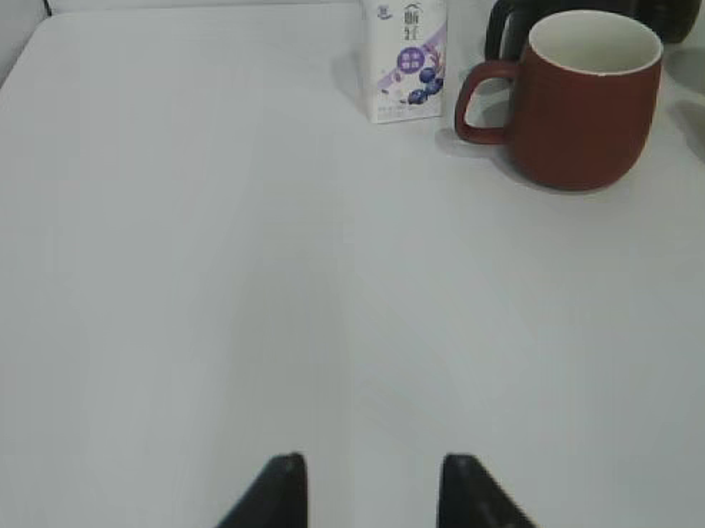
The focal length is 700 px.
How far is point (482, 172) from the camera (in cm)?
47.0
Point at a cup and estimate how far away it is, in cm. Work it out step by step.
Pixel: (585, 76)
Opposite edges: (478, 65), (651, 123)
Span in the image = sqrt((651 - 478)^2 + (123 - 65)^2) = 182 px
Actual span ≈ 10.9 cm
Depth = focal length * actual span / span in the image = 700 * 10.9 / 182 = 41.9 cm
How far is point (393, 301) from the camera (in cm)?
39.3
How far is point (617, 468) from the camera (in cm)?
32.0
